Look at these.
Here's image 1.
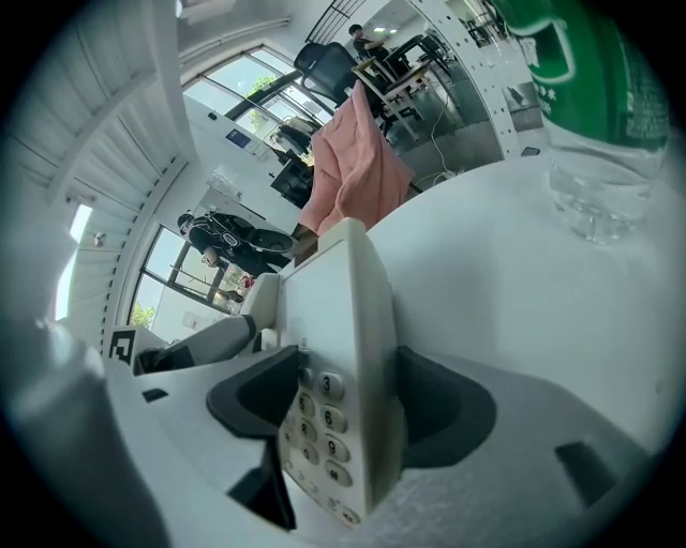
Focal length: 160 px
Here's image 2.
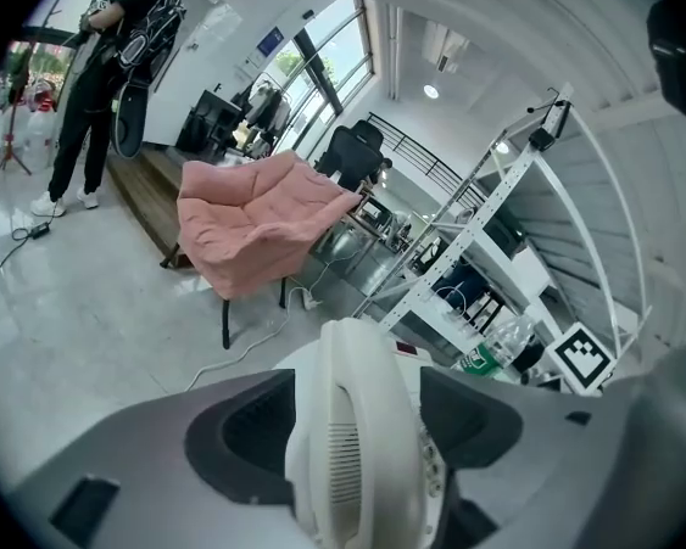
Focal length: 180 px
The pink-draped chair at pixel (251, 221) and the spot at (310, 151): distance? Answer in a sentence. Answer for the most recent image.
The spot at (310, 151) lies at a distance from the pink-draped chair at pixel (251, 221) of about 5.67 metres.
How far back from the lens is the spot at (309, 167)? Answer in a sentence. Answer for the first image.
The spot at (309, 167) sits 3.03 metres from the camera.
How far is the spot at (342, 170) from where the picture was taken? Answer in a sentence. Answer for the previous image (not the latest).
Judging by eye, the spot at (342, 170) is 1.03 metres from the camera.
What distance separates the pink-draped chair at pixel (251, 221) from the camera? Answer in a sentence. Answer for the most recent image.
Looking through the camera, the pink-draped chair at pixel (251, 221) is about 0.94 metres away.
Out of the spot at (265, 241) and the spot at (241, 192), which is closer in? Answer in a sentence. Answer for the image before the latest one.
Comparing the spot at (265, 241) with the spot at (241, 192), the nearer to the camera is the spot at (265, 241).
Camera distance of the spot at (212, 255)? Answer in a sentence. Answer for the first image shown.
Judging by eye, the spot at (212, 255) is 1.31 metres from the camera.
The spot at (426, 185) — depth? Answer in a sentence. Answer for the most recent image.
In camera coordinates, the spot at (426, 185) has a depth of 5.68 metres.
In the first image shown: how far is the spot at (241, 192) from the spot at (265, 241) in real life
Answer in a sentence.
The distance separating the spot at (265, 241) and the spot at (241, 192) is roughly 1.48 metres.
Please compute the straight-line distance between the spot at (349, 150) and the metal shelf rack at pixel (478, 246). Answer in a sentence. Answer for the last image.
The direct distance between the spot at (349, 150) and the metal shelf rack at pixel (478, 246) works out to 1.39 metres.
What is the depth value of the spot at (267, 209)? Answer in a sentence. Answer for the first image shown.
The spot at (267, 209) has a depth from the camera of 2.50 metres.
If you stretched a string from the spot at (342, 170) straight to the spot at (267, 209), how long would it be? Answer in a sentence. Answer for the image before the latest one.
The estimated distance from the spot at (267, 209) to the spot at (342, 170) is 1.99 metres.
